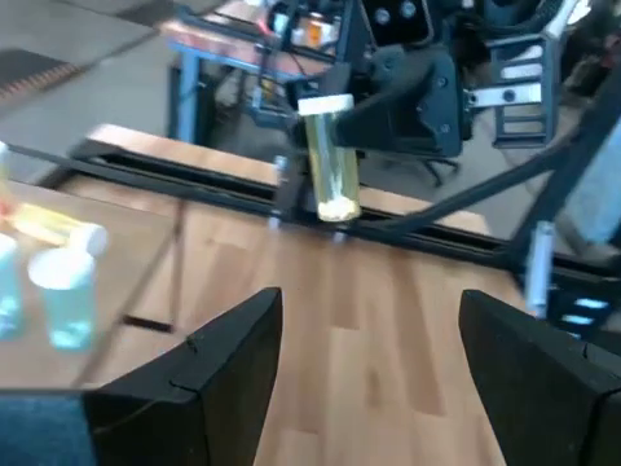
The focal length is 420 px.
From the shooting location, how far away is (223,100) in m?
2.46

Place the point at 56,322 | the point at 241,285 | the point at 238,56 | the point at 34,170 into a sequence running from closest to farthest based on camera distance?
the point at 56,322 → the point at 241,285 → the point at 34,170 → the point at 238,56

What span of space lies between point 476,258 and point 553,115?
0.50 m

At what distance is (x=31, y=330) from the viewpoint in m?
0.27

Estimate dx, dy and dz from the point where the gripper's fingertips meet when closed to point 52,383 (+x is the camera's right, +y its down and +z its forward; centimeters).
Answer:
(-16.3, 6.5, 13.6)

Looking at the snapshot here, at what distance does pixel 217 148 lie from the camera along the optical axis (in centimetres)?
226.6

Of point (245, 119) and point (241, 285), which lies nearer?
point (241, 285)

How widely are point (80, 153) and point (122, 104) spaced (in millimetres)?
2444

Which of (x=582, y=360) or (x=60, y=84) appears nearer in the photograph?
(x=582, y=360)

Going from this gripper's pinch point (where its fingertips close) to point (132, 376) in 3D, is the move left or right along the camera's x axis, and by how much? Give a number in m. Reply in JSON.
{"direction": "left", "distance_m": 0.045}

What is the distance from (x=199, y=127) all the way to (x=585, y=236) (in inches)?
105.92

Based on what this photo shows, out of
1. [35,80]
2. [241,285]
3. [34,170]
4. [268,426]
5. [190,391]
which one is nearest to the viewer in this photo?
[190,391]

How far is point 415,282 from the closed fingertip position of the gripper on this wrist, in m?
0.54

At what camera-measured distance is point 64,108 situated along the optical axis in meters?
2.63

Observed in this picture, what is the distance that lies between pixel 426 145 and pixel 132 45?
4277mm

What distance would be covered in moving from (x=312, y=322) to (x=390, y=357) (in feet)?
0.34

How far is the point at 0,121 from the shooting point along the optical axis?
2345mm

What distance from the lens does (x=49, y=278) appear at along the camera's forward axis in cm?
23.0

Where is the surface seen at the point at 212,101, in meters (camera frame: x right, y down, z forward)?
(-0.475, -0.646, 2.105)

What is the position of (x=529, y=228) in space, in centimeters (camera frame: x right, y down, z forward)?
(36.0, -0.7, 66.0)

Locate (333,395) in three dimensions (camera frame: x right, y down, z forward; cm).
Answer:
(2.5, 17.2, 44.1)

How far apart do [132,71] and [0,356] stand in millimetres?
3566

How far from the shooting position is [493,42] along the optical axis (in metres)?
0.26

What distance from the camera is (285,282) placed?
0.57m

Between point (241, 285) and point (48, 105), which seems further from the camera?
point (48, 105)

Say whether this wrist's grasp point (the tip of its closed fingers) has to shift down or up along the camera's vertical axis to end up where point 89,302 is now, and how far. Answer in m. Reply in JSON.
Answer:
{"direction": "down", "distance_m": 0.021}

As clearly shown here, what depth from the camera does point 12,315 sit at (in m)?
0.26
